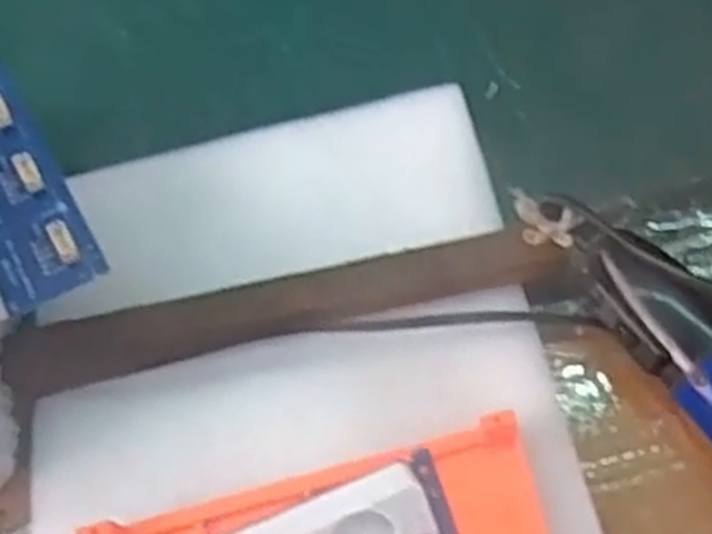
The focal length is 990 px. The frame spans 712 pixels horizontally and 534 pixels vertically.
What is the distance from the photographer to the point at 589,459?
39.1 centimetres

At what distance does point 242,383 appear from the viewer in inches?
16.83

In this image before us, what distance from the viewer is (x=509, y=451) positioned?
1.264 feet

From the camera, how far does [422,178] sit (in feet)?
1.493

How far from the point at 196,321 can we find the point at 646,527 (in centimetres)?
19.8

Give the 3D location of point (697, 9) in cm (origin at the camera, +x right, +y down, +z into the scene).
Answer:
(17.9, -13.4, 49.0)

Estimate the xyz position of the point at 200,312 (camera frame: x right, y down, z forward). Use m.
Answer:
(-0.063, 0.017, 0.431)

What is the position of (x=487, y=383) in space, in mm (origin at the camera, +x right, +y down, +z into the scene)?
(55, 46, 407)

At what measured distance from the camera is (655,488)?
38.8 centimetres

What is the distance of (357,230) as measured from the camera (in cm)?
44.8

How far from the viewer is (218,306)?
1.416 ft

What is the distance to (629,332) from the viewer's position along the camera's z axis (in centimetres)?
38.6

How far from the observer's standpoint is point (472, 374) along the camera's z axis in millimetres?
411
